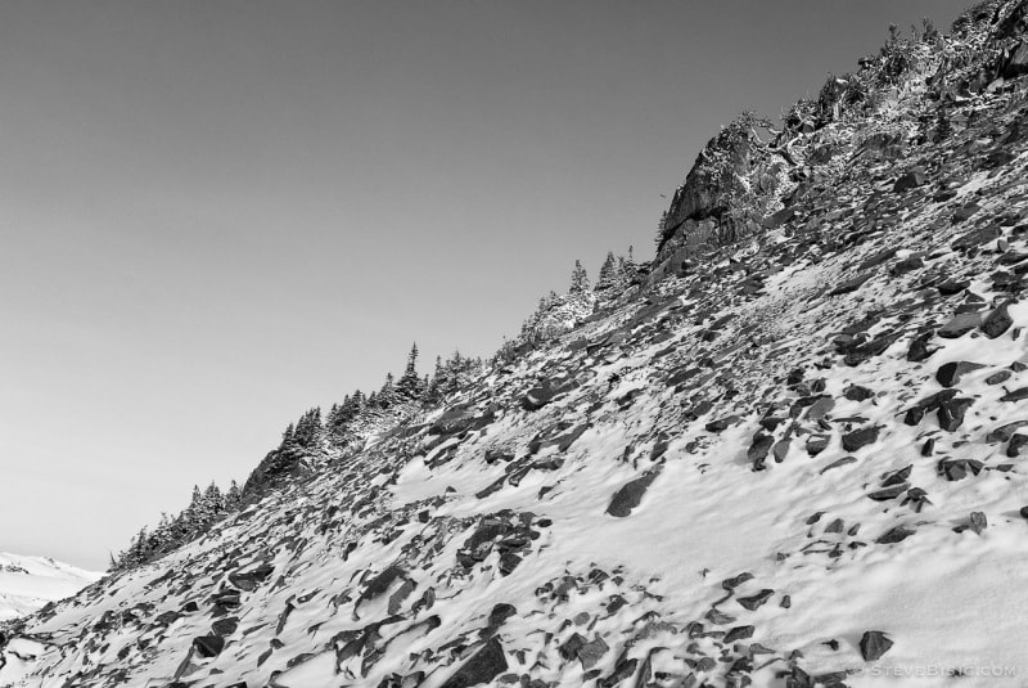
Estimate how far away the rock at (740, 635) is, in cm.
693.0
